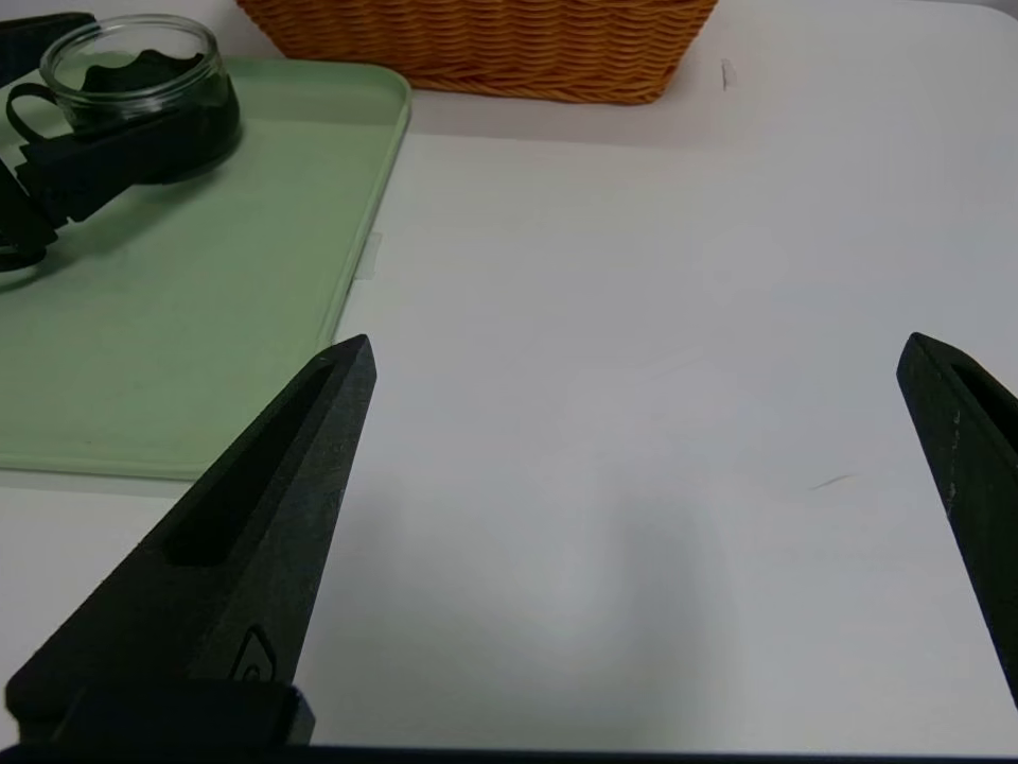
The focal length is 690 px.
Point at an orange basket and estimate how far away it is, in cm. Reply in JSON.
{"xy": [585, 51], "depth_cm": 36.8}
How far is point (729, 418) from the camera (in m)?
0.271
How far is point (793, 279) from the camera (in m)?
0.323
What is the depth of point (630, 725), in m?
0.201
